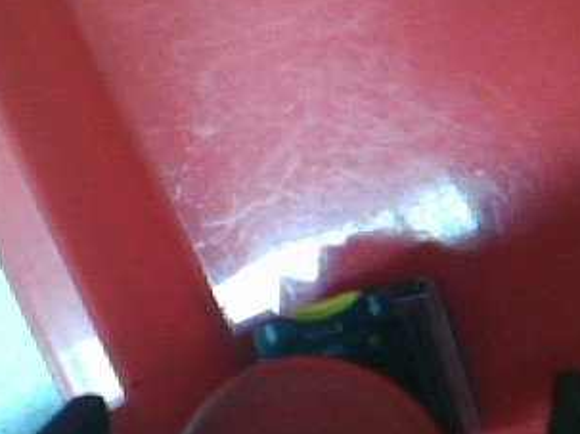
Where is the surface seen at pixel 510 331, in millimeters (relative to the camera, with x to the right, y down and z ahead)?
(43, 23, 184)

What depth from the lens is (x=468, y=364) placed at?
0.611 feet

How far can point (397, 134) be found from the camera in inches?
7.41

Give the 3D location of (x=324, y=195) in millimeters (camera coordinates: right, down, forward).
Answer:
(7, -4, 191)

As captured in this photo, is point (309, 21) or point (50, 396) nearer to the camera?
point (309, 21)

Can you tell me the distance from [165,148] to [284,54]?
3.2cm

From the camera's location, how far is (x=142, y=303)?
0.183 metres

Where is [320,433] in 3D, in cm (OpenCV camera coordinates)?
(0.4, 2.6, 11.5)

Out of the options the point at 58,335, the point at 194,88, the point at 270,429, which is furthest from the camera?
the point at 194,88

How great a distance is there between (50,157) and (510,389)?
0.099 metres

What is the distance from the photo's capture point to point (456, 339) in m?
0.184

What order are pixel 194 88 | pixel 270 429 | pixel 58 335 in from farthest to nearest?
pixel 194 88 > pixel 58 335 > pixel 270 429

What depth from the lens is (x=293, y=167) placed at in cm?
19.3

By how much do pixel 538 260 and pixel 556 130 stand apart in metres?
0.025

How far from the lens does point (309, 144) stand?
0.629 ft

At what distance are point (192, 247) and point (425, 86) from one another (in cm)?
5.8

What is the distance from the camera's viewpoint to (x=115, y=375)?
17.3 cm

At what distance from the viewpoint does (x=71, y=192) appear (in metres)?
0.180

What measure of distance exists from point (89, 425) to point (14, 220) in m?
0.081

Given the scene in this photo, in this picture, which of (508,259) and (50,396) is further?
(50,396)

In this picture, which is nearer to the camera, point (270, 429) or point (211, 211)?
point (270, 429)

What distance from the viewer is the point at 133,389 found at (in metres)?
0.174
